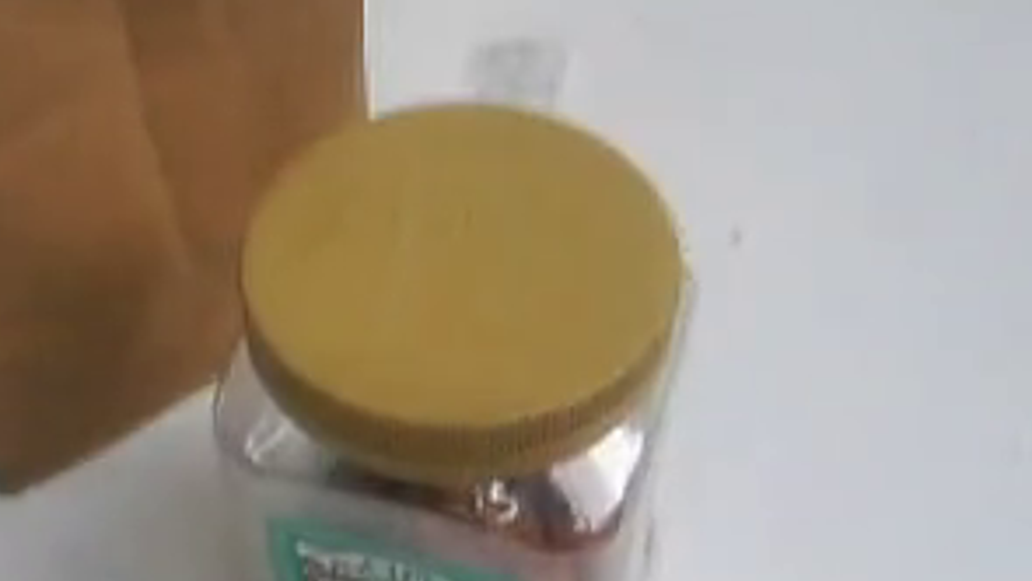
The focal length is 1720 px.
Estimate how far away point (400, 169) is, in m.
0.382
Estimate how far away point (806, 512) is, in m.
0.503
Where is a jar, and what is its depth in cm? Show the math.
Position in the image: (467, 274)
Edges: (223, 387), (654, 463)
Size in pixels = √((654 − 223)² + (463 − 387)²) = 438 px
Actual size ≈ 9.4 cm
Distance from the camera = focal length × actual size / size in pixels = 1720 × 9.4 / 438 = 36.9 cm
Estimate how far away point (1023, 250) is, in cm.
55.8
